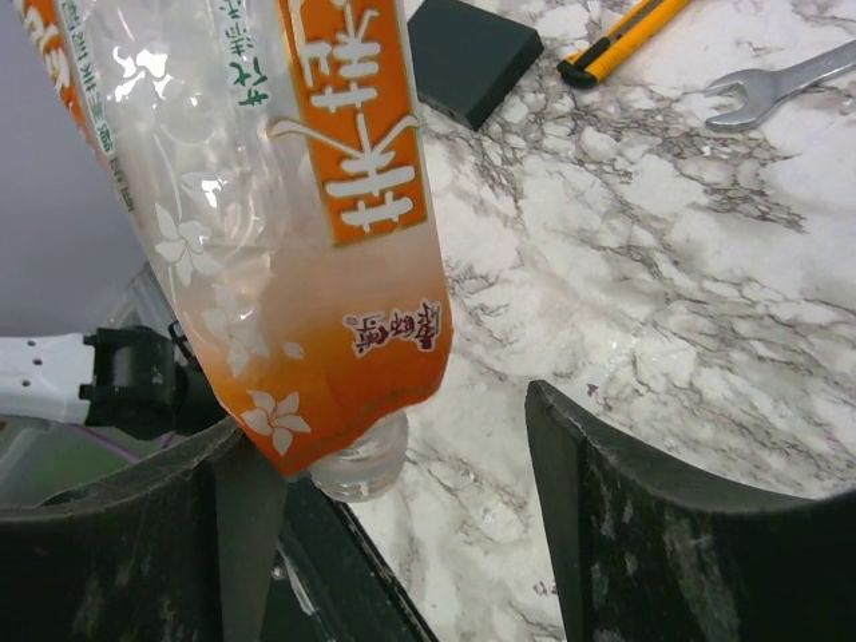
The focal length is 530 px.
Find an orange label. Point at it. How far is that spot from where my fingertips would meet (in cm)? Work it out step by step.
Where the fingertips would meet: pixel (411, 393), depth ≈ 14.9 cm
Orange label: pixel (357, 121), depth ≈ 8.8 cm
Forward = object depth - fingertip depth = 8.8 - 14.9 = -6.1 cm
Right of the fingertips ≈ -0.7 cm
Down from the fingertips ≈ -5.4 cm
Distance = √(forward² + right² + down²) = √((-6.1)² + (-0.7)² + (-5.4)²) = 8.2 cm
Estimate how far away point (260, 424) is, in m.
0.101
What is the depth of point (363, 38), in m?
0.084
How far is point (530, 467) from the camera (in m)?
0.380
